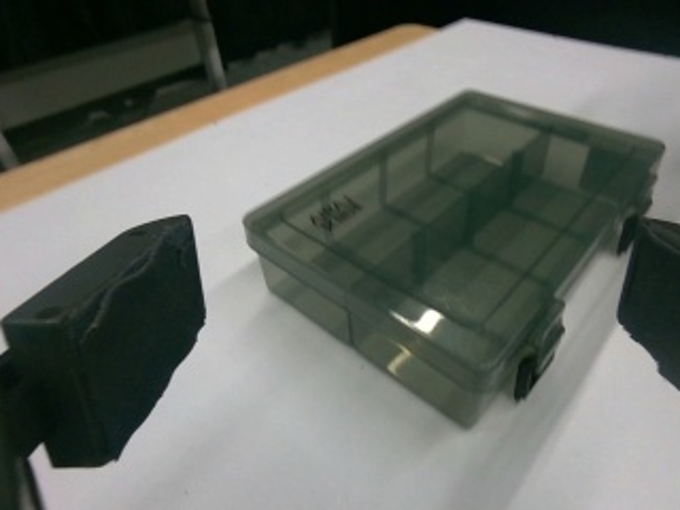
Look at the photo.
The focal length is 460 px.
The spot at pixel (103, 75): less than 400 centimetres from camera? yes
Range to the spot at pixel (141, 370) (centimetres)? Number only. 7.3
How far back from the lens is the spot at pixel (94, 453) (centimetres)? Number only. 6.5
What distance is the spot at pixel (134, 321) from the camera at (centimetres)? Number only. 7.1
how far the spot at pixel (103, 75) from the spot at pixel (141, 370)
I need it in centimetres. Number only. 194.9
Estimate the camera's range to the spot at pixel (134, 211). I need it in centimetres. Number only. 31.4
